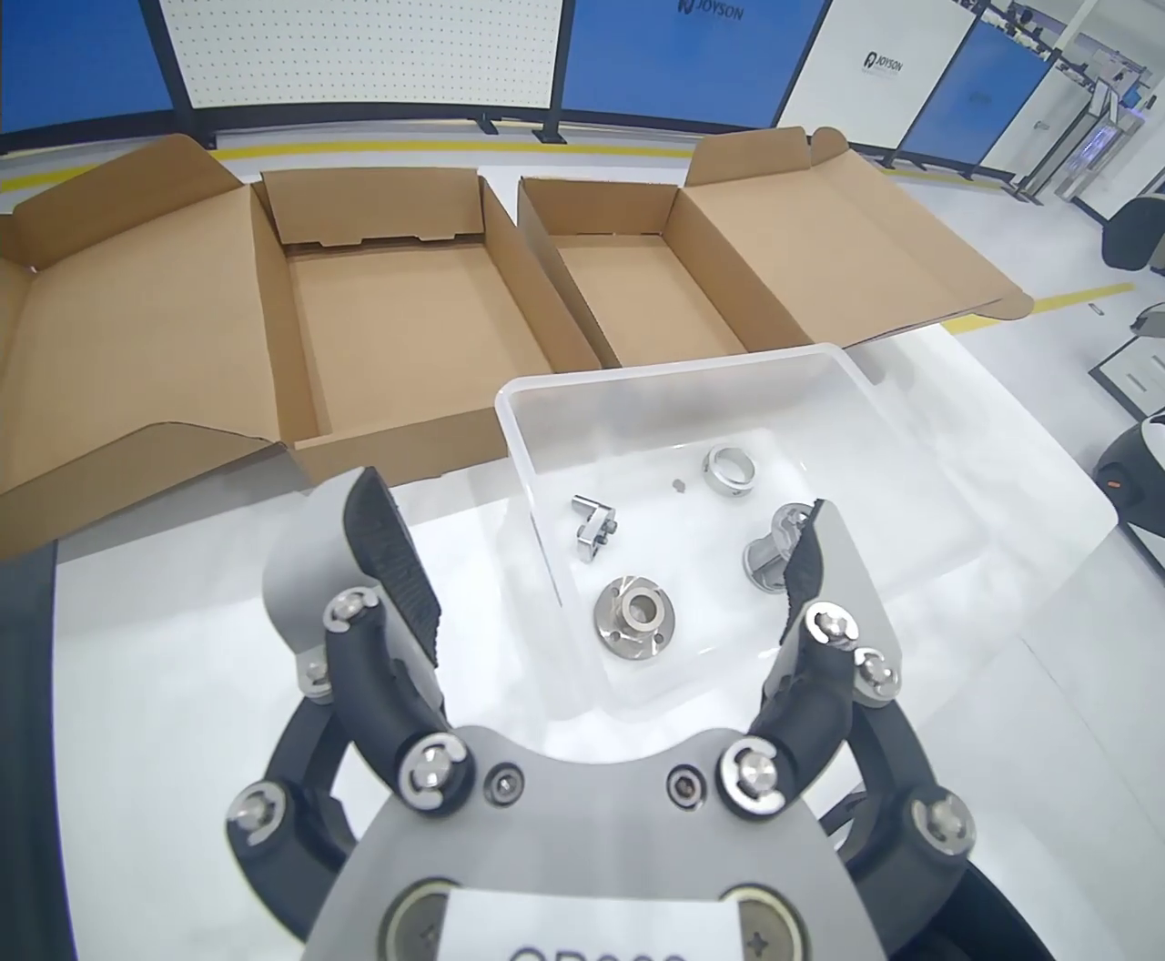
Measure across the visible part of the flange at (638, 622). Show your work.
Actual size ≈ 5.7 cm
Edge pixels: (604, 588), (664, 648)
Size in the image = √((664 − 604)² + (648 − 588)²) = 85 px
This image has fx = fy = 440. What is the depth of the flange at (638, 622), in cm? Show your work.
Depth = focal length × actual size ÷ size in the image = 440 × 5.7 ÷ 85 = 29.5 cm
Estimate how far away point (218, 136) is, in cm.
145.1
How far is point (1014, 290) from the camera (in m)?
0.432
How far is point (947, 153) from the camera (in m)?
2.650
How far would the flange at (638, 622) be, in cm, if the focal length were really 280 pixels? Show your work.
Depth = focal length × actual size ÷ size in the image = 280 × 5.7 ÷ 85 = 18.8 cm
